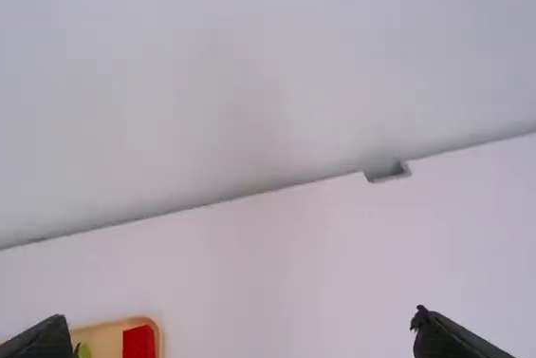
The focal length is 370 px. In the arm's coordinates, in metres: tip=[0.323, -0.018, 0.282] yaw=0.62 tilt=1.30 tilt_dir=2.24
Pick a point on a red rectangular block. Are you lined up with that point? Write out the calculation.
Red rectangular block: pixel (139, 357)
Where the gripper would land if lowered straight down: below the picture
Error right in the picture ≈ -0.167 m
Error up in the picture ≈ 0.139 m
Picture right, in the arm's axes = (cos(yaw), sin(yaw)) = (cos(0.62), sin(0.62)) = (0.814, 0.581)
Picture up, in the arm's axes = (-sin(yaw), cos(yaw)) = (-0.581, 0.814)
Move = error right * picture right + error up * picture up = -0.167 * (0.814, 0.581) + 0.139 * (-0.581, 0.814) = (-0.217, 0.016) m
Target = tip + move = (0.323, -0.018) + (-0.217, 0.016) = (0.106, -0.002) m
Length of the move = sqrt((-0.217)^2 + 0.016^2) = 0.218 m
Lined up (within 0.02 m)? 0.218 >= 0.02, so no
